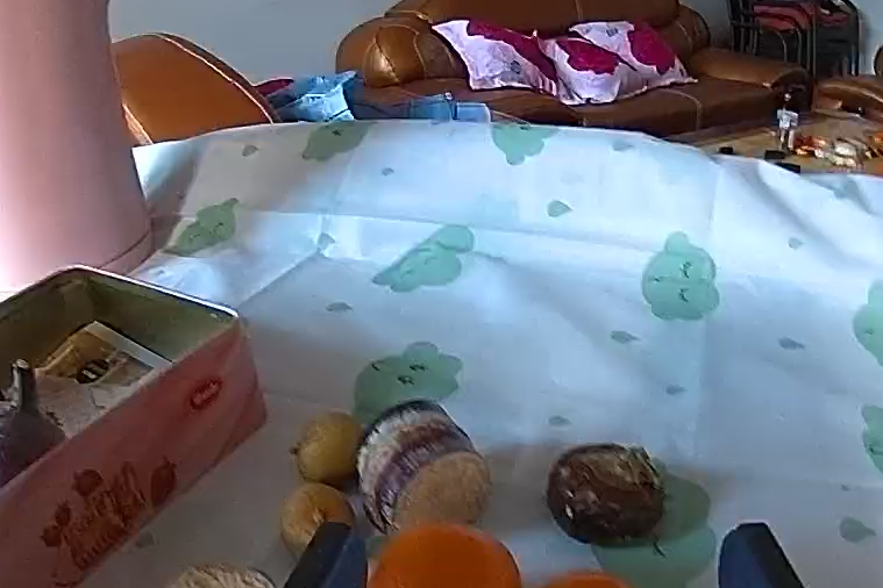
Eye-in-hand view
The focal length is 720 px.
### To get the purple round root out of the picture by the shortest sideways route, do I slide it right or left?
Left.

### A rope from the camera is just long enough to reach the dark brown fruit at (x=607, y=493). Would it reach the pink kettle too?
No.

### Suppose a sound pulse were emitted from the camera. Which would it hit later, the pink kettle or the purple round root?
The pink kettle.

### Which way, right or left in the camera's view, would the dark brown fruit at (x=607, y=493) move if kicked on the side turned away from the pink kettle?
Left.

### Which edge of the photo, left or right, is the pink kettle nearer to?
Left.

### Listing the dark brown fruit at (x=607, y=493) and the purple round root by position from left to right, someone accidentally reversed the order. Which ended up first, the purple round root or the dark brown fruit at (x=607, y=493)?
The dark brown fruit.

